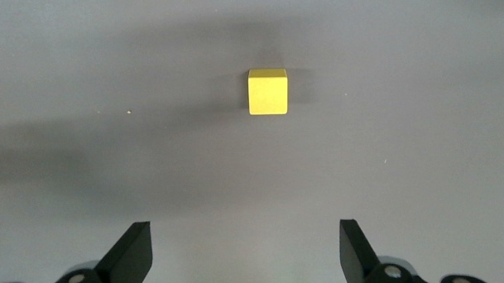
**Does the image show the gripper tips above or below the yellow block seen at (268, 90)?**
In the image, the gripper tips are below the yellow block seen at (268, 90).

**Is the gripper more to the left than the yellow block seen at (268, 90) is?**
Yes

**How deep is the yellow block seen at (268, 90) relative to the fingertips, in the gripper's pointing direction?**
25.2 centimeters or so.

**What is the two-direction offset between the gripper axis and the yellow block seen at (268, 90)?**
Shift 1.5 centimeters right and 5.5 centimeters up.

